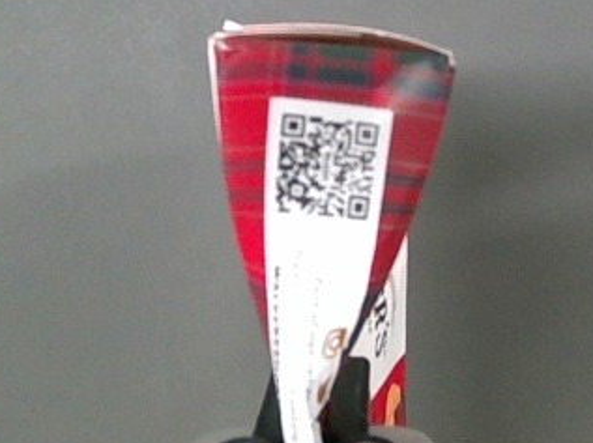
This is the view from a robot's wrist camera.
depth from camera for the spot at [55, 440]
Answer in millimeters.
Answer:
418 mm
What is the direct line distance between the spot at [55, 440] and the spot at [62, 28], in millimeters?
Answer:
220 mm
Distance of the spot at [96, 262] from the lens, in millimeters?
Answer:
389 mm
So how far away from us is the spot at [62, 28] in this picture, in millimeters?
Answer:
359 mm
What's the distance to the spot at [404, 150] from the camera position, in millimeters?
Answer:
115 mm
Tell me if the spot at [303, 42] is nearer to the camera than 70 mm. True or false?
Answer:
false
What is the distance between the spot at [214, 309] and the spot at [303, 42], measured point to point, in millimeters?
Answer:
292 mm
